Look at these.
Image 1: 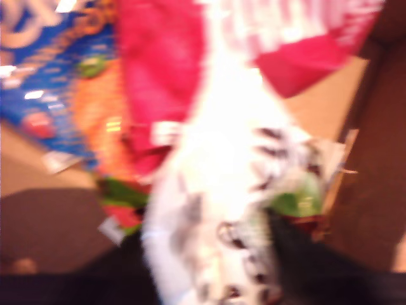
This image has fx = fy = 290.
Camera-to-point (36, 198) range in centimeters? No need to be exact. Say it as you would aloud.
fifteen centimetres
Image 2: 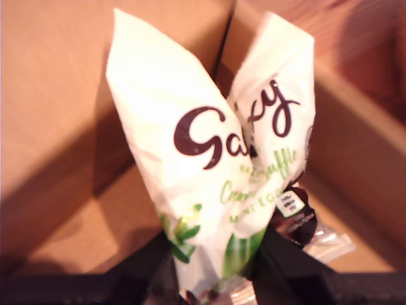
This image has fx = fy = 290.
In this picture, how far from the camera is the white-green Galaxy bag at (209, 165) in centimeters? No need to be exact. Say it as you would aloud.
nine centimetres
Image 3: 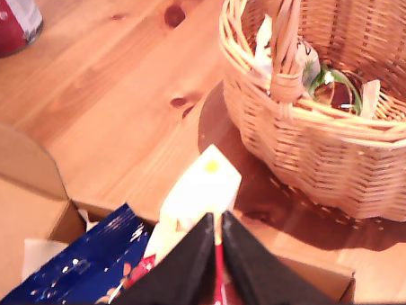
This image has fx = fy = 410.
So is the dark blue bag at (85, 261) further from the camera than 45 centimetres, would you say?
no
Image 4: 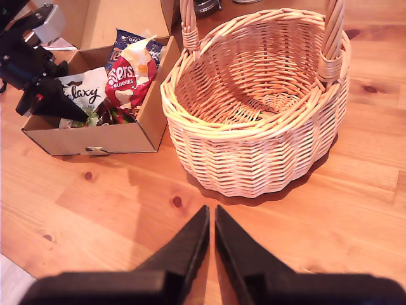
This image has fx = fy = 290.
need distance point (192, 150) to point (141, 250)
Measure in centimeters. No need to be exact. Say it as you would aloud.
fourteen centimetres
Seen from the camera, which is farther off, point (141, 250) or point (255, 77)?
point (255, 77)
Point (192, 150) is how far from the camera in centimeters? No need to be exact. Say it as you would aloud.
twenty-eight centimetres
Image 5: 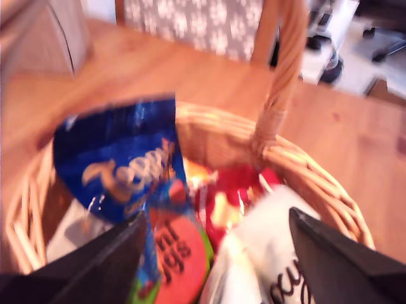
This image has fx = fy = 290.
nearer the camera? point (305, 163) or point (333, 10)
point (305, 163)
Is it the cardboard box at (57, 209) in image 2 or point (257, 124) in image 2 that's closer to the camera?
point (257, 124) in image 2
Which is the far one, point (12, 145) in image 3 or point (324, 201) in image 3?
point (324, 201) in image 3
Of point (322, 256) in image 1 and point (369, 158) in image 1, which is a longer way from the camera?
point (369, 158) in image 1
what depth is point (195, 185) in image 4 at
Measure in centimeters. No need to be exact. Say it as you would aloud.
thirty-seven centimetres
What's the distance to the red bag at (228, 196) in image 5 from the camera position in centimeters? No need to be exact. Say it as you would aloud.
twenty-one centimetres
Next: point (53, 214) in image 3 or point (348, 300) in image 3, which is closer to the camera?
point (348, 300) in image 3
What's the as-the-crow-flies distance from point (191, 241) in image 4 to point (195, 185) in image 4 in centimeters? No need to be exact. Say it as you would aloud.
twenty-seven centimetres
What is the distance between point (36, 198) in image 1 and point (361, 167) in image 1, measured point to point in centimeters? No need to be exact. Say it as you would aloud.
seventeen centimetres
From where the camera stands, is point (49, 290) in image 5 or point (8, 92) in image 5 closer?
point (49, 290) in image 5
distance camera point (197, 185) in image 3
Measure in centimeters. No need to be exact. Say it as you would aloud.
twenty-three centimetres
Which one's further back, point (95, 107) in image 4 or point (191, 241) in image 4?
point (95, 107) in image 4
